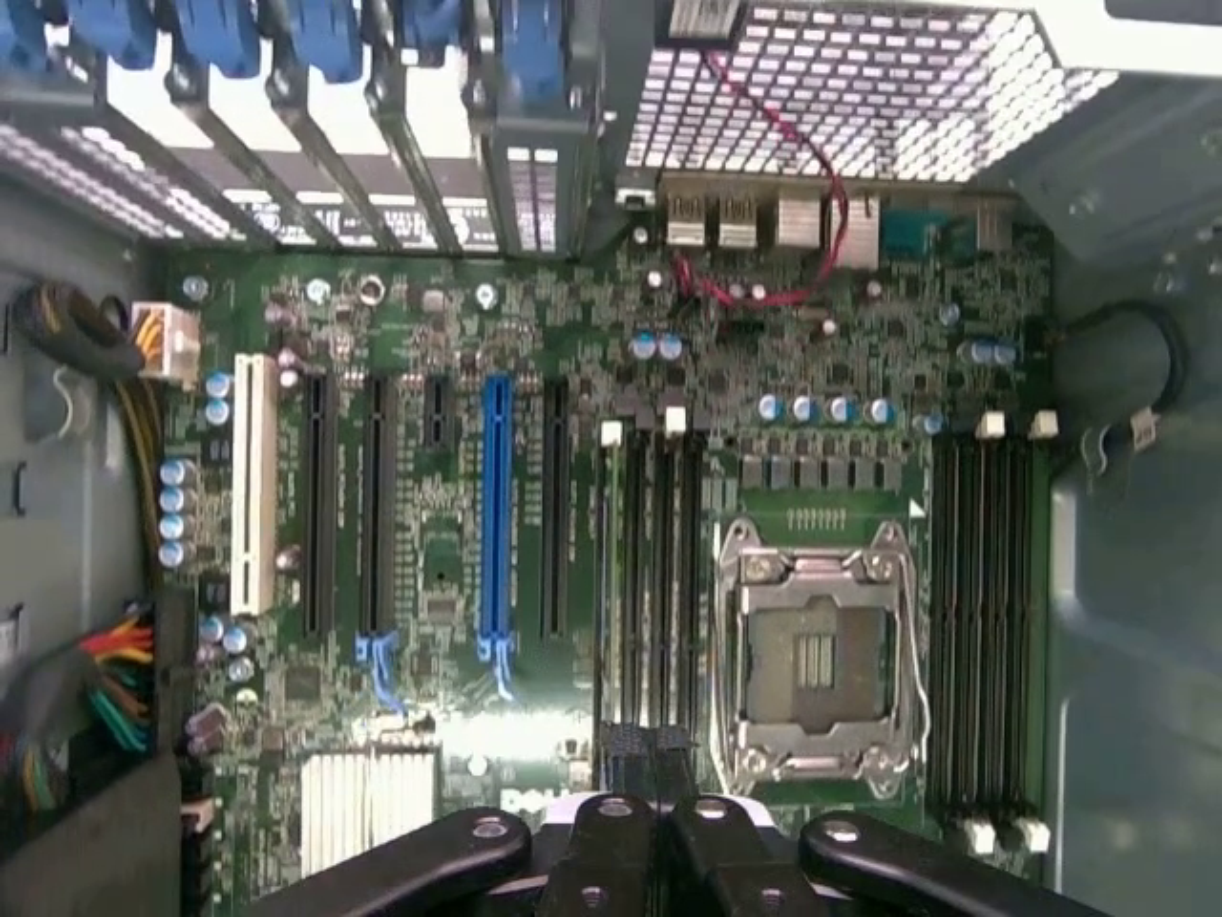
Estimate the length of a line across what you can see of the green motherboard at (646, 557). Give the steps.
True size ≈ 27.1 cm
Edge pixels: (191, 584), (935, 541)
Size in pixels = √((935 - 191)² + (584 - 541)²) = 745 px
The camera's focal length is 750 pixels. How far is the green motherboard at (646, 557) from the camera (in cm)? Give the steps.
Distance = focal length · true size / size in pixels = 750 · 27.1 / 745 = 27.3 cm
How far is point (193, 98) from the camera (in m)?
0.159
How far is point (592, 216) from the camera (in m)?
0.267
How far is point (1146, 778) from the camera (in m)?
0.242
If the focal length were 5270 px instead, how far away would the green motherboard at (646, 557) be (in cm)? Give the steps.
Distance = focal length · true size / size in pixels = 5270 · 27.1 / 745 = 191.7 cm
